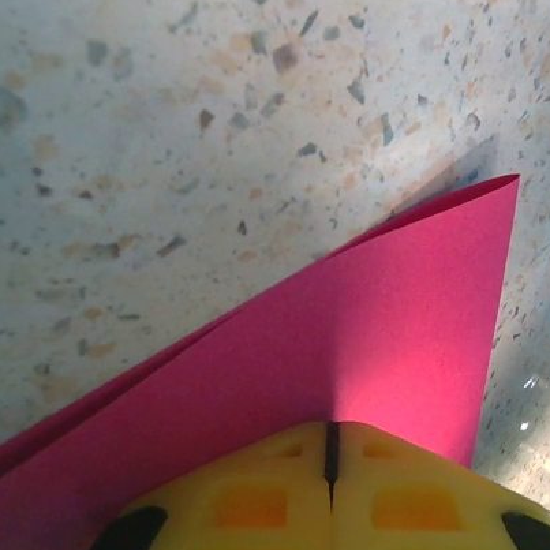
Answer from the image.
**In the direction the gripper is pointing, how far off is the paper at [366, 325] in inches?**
0.2 in.

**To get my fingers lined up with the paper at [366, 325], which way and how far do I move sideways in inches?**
Right: 0.2 in.

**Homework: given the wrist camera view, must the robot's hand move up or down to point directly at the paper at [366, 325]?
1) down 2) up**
2

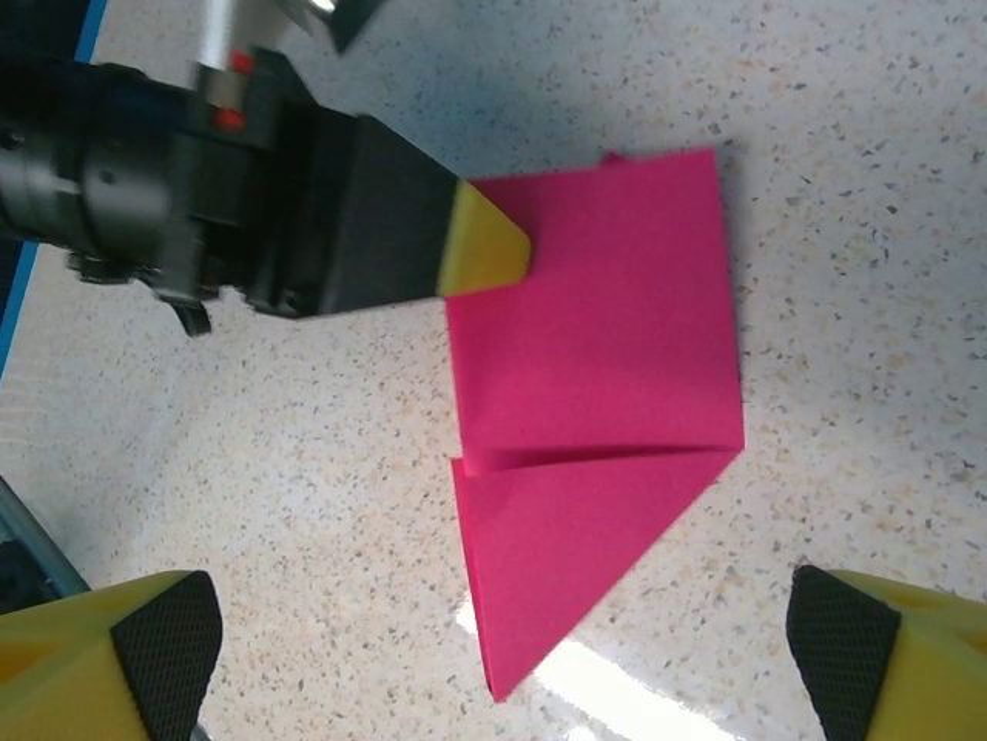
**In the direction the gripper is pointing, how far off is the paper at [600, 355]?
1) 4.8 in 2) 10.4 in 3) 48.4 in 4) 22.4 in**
1

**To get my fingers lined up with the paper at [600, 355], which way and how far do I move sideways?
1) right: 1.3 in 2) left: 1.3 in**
1

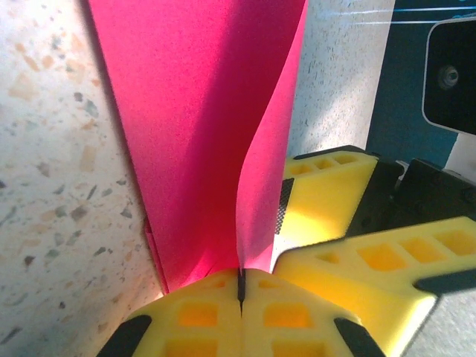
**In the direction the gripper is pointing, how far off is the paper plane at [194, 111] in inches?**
0.5 in.

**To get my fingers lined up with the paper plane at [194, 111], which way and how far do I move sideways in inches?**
Left: 0.5 in.

